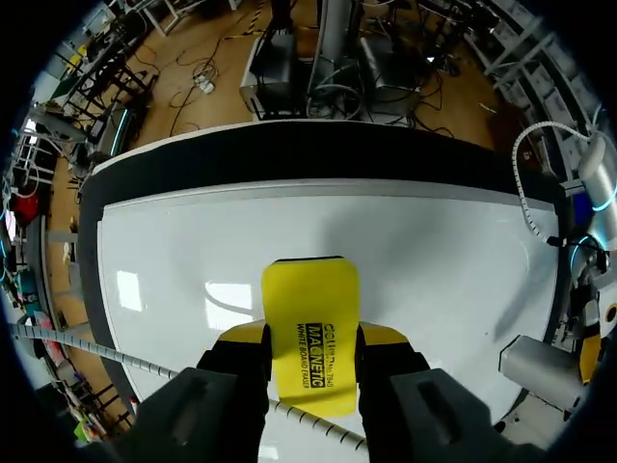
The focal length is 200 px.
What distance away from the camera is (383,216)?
0.610 ft

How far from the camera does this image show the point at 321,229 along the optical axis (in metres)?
0.186

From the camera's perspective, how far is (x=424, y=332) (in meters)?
0.183

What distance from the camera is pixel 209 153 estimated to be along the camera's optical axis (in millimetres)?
192

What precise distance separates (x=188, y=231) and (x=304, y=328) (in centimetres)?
16.6

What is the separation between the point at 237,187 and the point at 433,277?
0.221 m

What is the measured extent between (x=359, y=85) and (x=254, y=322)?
3.381 feet

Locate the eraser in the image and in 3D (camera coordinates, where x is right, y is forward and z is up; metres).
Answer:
(310, 318), at (-0.001, 0.092, -0.040)

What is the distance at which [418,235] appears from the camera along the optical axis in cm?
18.5

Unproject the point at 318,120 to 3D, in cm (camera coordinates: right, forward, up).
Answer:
(0.6, 20.0, 12.9)

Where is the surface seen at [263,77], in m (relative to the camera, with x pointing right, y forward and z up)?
(-0.212, 0.652, 0.674)

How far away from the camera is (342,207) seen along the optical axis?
7.34 inches

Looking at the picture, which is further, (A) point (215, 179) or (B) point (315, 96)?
(B) point (315, 96)

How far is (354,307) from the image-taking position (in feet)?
0.302

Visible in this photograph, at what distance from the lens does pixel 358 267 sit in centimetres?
18.5

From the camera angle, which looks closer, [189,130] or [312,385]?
[312,385]

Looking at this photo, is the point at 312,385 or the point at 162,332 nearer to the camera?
the point at 312,385

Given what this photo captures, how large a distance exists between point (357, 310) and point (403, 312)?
123mm
